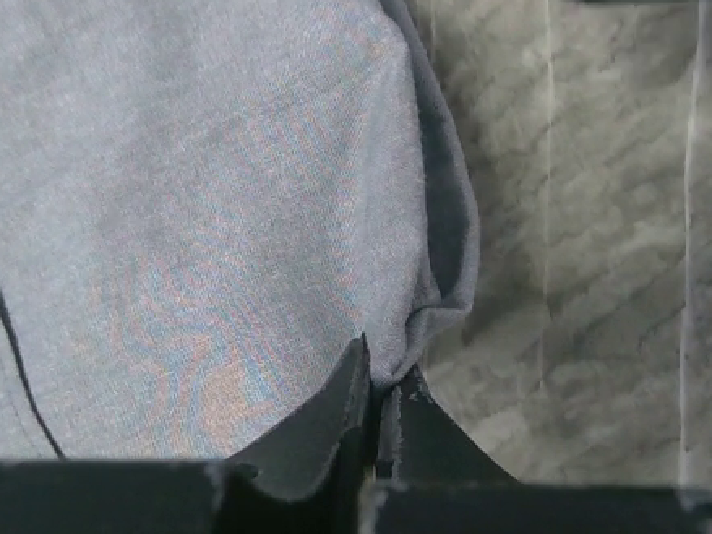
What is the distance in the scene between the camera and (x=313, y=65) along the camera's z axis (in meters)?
0.186

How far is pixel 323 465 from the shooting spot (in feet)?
0.257

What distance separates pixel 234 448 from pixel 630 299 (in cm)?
13.1

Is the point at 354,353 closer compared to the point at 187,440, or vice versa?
the point at 354,353

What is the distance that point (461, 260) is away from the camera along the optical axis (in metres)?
0.174

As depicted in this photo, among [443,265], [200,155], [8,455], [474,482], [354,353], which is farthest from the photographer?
[8,455]

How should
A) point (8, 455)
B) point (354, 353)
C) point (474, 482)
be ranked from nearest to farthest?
point (474, 482)
point (354, 353)
point (8, 455)

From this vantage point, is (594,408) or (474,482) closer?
(474,482)

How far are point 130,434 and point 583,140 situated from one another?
0.562 feet

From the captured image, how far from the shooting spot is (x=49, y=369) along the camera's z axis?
0.221 m

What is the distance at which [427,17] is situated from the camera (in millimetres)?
186

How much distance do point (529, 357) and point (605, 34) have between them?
0.314 feet

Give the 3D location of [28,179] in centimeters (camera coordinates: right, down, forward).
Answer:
(-10.7, -2.9, 21.8)

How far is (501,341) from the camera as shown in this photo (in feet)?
0.622

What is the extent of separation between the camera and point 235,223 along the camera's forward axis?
0.654 ft

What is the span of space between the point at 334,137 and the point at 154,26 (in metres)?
0.067

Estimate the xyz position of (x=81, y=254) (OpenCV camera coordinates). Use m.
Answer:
(-0.089, -0.004, 0.214)

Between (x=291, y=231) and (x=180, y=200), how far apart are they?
38 mm

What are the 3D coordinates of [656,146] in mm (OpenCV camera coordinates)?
(85, -34, 174)

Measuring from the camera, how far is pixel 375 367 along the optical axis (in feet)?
0.413

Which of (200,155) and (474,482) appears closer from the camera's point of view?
(474,482)

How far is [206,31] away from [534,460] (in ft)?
0.540

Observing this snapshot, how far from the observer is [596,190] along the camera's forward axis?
0.179m
